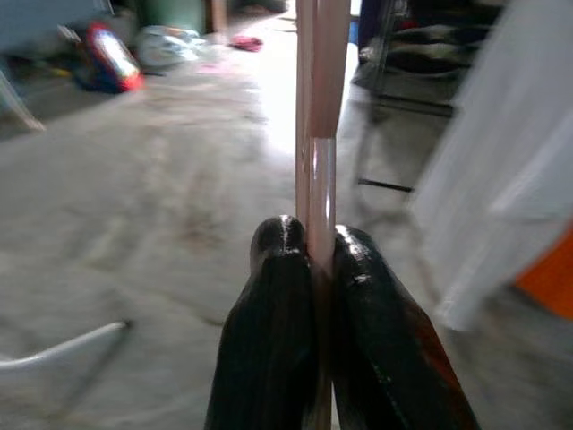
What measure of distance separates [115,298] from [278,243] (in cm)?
95.4

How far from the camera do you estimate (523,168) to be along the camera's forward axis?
695mm

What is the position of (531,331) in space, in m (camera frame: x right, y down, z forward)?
(0.621, 0.301, 0.929)

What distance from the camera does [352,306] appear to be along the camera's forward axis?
6.5 cm

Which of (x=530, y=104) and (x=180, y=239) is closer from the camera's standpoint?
(x=530, y=104)

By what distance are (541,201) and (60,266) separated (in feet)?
3.688

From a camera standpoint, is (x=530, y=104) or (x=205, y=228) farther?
(x=205, y=228)

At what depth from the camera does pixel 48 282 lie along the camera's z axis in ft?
3.025

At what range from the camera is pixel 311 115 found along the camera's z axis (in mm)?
80

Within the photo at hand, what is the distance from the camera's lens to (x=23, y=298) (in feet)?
2.917

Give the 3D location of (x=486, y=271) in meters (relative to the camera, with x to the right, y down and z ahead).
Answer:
(0.449, 0.132, 0.824)

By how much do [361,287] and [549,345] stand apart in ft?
3.611

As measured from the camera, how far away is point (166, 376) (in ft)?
2.661

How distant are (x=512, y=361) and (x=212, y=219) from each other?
34.72 inches

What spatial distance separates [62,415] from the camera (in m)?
0.771

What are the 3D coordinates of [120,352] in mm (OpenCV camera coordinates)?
(-388, 318, 830)

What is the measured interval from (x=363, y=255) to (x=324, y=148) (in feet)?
0.082

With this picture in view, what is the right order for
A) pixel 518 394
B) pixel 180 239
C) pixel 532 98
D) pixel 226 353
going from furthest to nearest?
pixel 180 239
pixel 518 394
pixel 532 98
pixel 226 353

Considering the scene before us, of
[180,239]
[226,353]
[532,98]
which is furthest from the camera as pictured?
[180,239]

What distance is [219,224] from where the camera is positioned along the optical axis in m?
1.109

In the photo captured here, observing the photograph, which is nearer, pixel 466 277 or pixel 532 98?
pixel 532 98

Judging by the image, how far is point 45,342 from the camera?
2.723 ft

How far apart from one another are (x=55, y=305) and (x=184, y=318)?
0.317 meters
